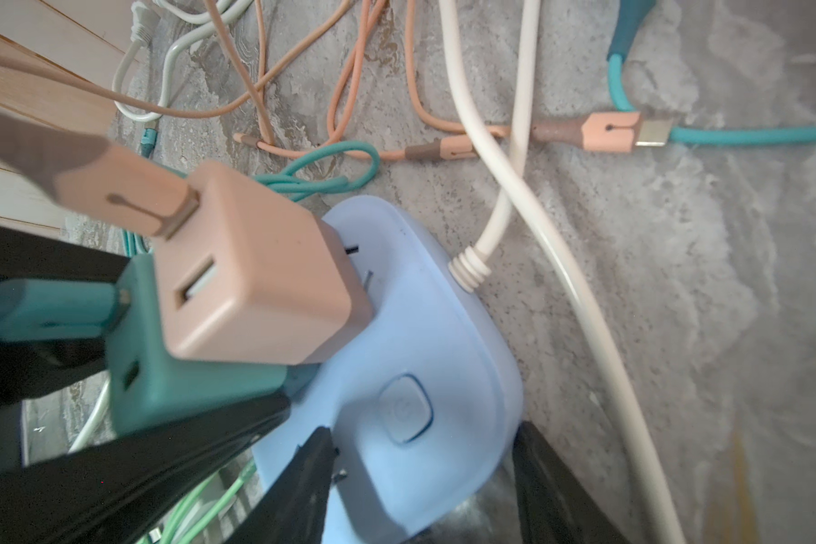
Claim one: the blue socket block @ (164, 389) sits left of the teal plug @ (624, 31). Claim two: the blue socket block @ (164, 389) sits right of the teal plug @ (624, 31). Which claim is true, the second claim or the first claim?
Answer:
the first claim
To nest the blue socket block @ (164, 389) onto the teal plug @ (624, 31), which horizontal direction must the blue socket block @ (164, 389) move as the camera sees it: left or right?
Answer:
right
